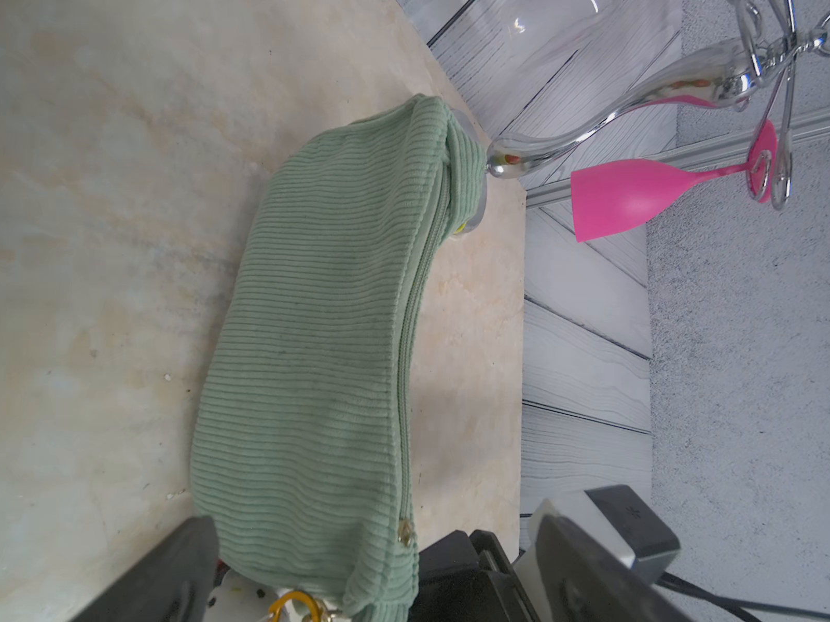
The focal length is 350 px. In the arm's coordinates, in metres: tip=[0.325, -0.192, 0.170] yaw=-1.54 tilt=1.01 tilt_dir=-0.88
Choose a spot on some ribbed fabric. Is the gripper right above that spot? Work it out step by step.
Ribbed fabric: at (301, 446)
Spot straight below the gripper: (144, 442)
Gap right in the image ≈ 0.040 m
Gap up in the image ≈ 0.003 m
Image right, in the arm's axes = (cos(yaw), sin(yaw)) = (cos(-1.54), sin(-1.54)) = (0.031, -1.000)
Image up, in the arm's axes = (-sin(yaw), cos(yaw)) = (1.000, 0.031)
Move = gap right × image right + gap up × image up = 0.040 × (0.031, -1.000) + 0.003 × (1.000, 0.031) = (0.004, -0.040) m
Goal = tip + move = (0.325, -0.192) + (0.004, -0.040) = (0.329, -0.232) m
Distance to move = √(0.004² + (-0.040)²) = 0.040 m
Lined up (within 0.02 m)? 0.040 ≥ 0.02, so no
